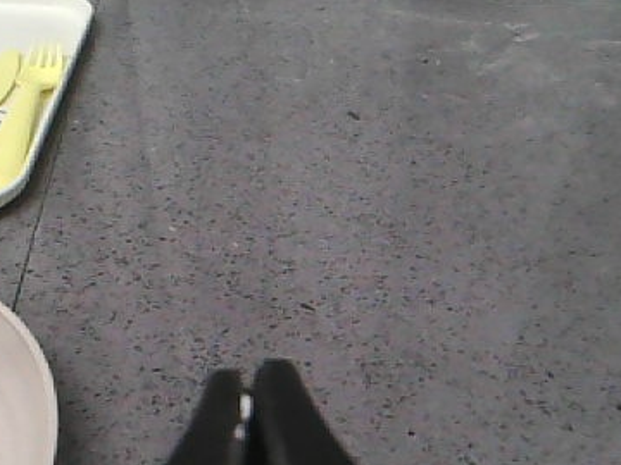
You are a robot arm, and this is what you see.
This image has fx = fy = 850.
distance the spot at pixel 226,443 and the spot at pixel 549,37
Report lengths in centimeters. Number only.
58.9

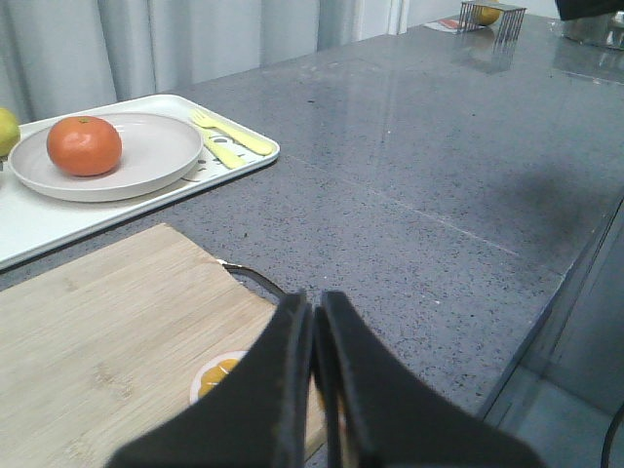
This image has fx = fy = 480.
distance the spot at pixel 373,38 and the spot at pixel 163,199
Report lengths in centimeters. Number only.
85.0

